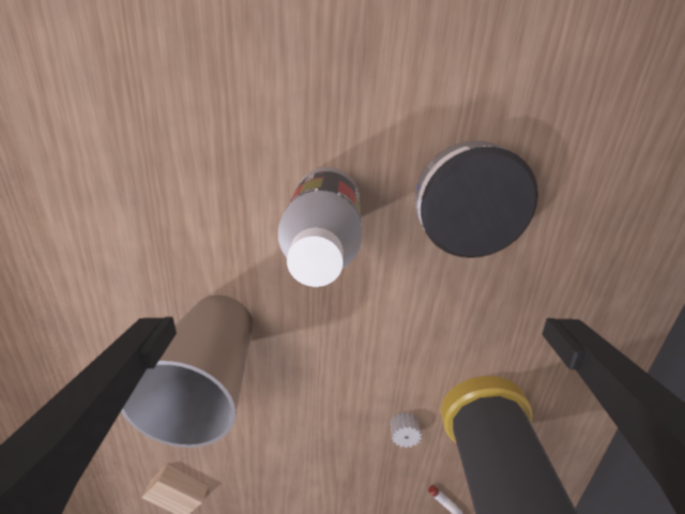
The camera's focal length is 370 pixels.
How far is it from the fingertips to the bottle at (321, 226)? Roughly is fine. Distance is 11 cm.
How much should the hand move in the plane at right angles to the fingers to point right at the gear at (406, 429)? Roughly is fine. 6 cm to the right and 27 cm down should do it.
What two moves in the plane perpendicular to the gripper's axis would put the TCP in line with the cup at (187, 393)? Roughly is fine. Adjust 14 cm to the left and 18 cm down.
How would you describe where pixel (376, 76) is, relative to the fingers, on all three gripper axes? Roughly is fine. 2 cm to the right, 6 cm up and 21 cm forward.
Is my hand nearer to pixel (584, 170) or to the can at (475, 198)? Looks like the can at (475, 198).
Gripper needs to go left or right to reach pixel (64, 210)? Left, that's it.
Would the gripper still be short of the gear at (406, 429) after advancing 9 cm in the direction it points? yes
